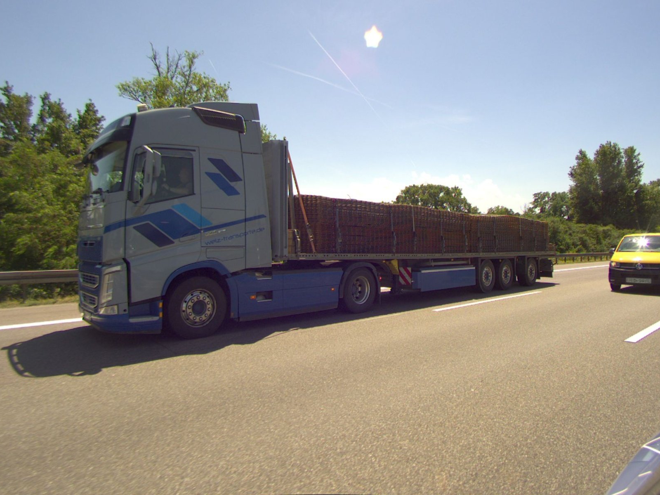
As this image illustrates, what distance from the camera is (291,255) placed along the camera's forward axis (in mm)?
7875

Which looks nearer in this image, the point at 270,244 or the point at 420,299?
the point at 270,244

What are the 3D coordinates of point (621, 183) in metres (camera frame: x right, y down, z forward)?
(52.78, -11.16, 74.56)

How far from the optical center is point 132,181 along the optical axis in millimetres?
8014

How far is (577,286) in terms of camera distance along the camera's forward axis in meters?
14.2

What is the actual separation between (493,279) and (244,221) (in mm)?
9046

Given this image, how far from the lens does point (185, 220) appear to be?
6398 mm

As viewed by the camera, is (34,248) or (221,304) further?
(34,248)

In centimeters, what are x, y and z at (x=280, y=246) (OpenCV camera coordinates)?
(-92, -3, 760)

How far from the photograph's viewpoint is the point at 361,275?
9010 mm

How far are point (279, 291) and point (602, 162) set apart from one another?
287ft

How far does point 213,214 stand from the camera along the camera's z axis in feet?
21.9

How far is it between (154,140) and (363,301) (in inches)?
204

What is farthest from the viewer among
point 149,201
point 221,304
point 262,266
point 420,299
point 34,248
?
point 34,248

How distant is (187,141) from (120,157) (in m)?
1.83

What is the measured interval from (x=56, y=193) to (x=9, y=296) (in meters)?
4.07

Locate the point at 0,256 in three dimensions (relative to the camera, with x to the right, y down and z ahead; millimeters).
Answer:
(-10620, 274, 13115)

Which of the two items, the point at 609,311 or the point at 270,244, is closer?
the point at 270,244

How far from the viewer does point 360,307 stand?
30.2ft

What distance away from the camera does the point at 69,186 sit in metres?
13.9

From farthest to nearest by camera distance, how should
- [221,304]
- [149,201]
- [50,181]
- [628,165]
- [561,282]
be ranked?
[628,165], [561,282], [50,181], [221,304], [149,201]

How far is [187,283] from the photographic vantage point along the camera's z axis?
21.0 feet

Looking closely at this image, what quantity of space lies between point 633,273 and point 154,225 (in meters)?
14.3
